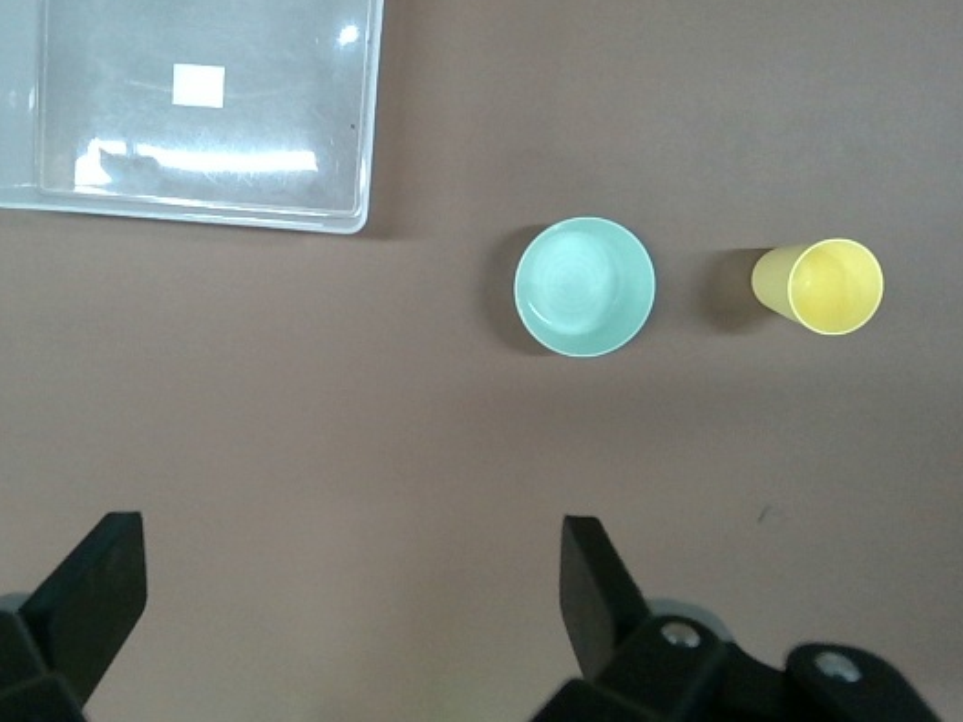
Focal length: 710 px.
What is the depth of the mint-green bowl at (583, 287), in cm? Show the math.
Real size ≈ 12.1 cm
Opposite edges: (514, 286), (655, 286)
Apparent size = 655 − 514 = 141 px
Depth = focal length × real size / apparent size = 710 × 12.1 / 141 = 60.9 cm
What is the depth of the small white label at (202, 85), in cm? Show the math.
Real size ≈ 4.4 cm
Opposite edges: (174, 85), (223, 85)
Apparent size = 223 − 174 = 49 px
Depth = focal length × real size / apparent size = 710 × 4.4 / 49 = 63.8 cm
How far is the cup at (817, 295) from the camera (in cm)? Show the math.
Real size ≈ 7.5 cm
Opposite edges: (817, 242), (817, 331)
Apparent size = 331 − 242 = 89 px
Depth = focal length × real size / apparent size = 710 × 7.5 / 89 = 59.8 cm
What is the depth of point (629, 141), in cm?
63.0
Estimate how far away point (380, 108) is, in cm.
62.9
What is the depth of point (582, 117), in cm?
62.8
